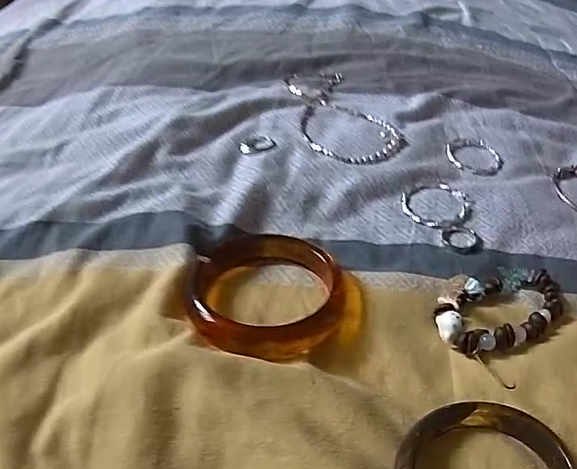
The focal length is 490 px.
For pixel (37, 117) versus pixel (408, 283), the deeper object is pixel (37, 117).
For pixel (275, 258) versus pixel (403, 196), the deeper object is pixel (403, 196).
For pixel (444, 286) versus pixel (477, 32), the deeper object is pixel (477, 32).
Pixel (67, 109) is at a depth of 388 mm.
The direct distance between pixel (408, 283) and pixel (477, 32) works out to 474 mm.
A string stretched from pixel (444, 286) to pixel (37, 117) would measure 363 mm.
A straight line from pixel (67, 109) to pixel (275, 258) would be 265 mm long.
